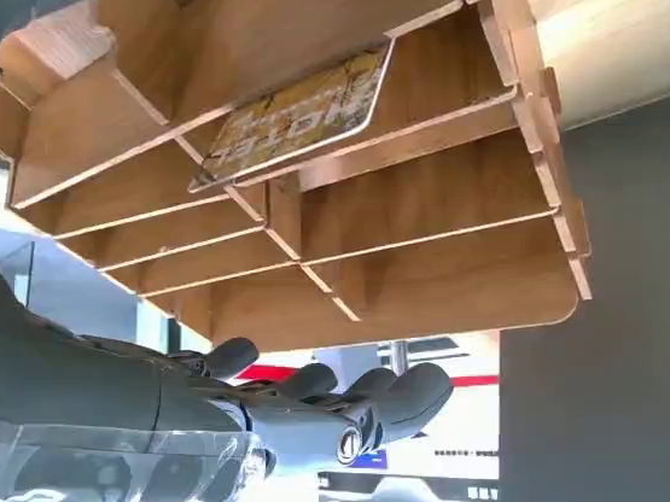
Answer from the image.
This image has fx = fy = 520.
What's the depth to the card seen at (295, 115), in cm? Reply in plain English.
The z-distance from the camera to the card seen at (295, 115) is 13.1 cm.

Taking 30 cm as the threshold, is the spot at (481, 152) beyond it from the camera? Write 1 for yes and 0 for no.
0

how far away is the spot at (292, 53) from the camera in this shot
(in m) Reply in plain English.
The camera is separated from the spot at (292, 53) by 0.146 m.

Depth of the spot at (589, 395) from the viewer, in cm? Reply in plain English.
The estimated depth of the spot at (589, 395) from the camera is 25.3 cm.

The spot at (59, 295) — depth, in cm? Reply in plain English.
From where the picture was taken, the spot at (59, 295) is about 340.6 cm away.

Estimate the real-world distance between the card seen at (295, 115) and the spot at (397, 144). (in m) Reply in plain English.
distance from the card seen at (295, 115) to the spot at (397, 144) is roughly 0.057 m

